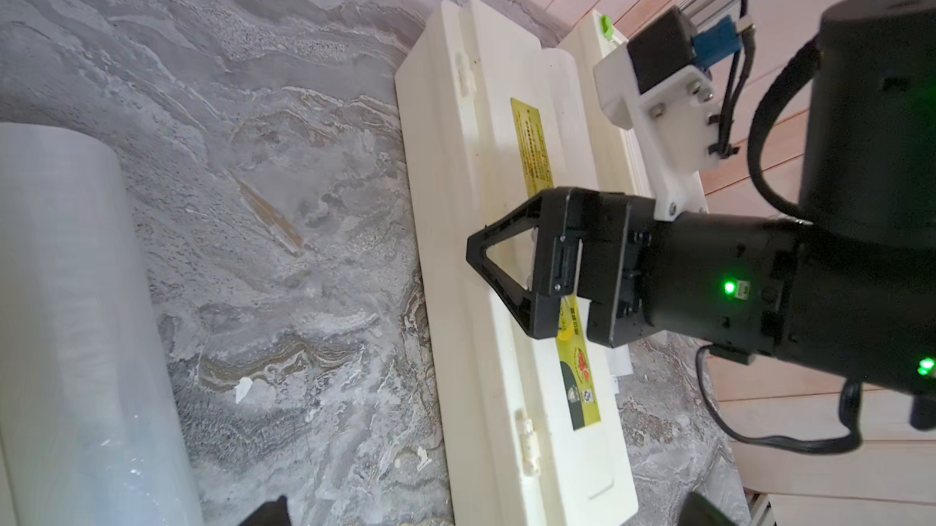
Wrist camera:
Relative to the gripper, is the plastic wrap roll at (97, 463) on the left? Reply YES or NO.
YES
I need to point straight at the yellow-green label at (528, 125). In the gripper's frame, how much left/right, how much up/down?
0.034 m to the right; 0.058 m up
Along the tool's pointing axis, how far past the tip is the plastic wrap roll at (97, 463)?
0.035 m
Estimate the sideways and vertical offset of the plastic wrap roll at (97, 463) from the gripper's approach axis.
0.133 m to the left; 0.024 m down
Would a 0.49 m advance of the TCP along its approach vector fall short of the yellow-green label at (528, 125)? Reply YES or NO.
NO
